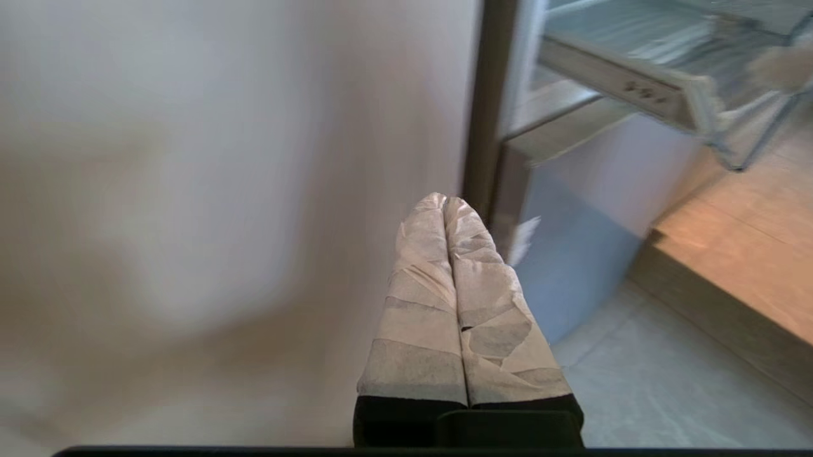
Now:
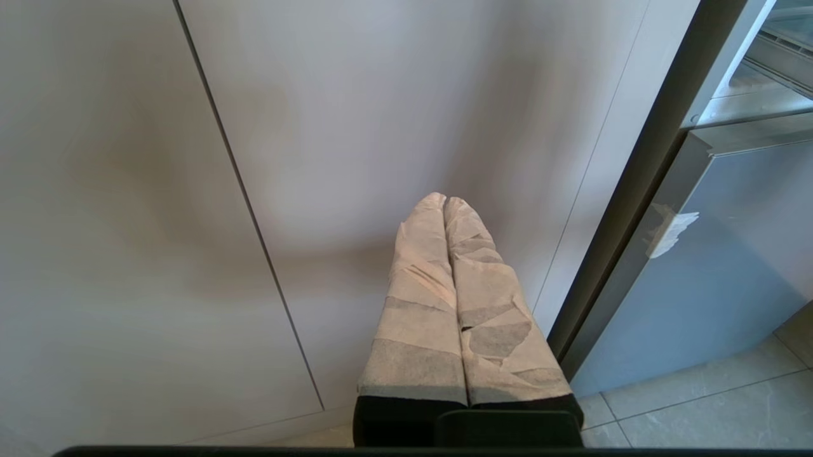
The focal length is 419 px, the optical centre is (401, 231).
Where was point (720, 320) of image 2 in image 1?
[582, 287]
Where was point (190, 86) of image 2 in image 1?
out of view
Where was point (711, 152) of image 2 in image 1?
[530, 163]
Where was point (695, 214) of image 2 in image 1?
[536, 219]
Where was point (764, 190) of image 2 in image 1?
[585, 179]
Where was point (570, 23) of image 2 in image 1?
[341, 66]
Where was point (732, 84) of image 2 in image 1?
[529, 88]
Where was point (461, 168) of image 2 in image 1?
[273, 251]
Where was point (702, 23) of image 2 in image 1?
[484, 36]
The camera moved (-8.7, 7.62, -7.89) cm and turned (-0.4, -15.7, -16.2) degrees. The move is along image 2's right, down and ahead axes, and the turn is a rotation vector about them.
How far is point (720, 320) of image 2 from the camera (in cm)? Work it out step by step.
Same point in image 1: (582, 287)
Lens distortion: small
With the camera's turn undone = (582, 287) rotated by (0.4, 15.7, 16.2) degrees = (710, 368)
Disparity in y = 368 − 320 = 48 px
Pixels from centre = 368 − 231 = 137 px
Depth = (focal length × move down − pixels from centre × move ahead) / disparity = (419 × 7.62 − 137 × (-7.89)) / 48 = (3192.78 − (-1080.93)) / 48 = 4273.71 / 48 = 89.0 cm
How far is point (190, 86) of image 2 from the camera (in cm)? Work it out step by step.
Same point in image 1: out of view, so can't triangulate
Estimated depth ≈ 38.0 cm
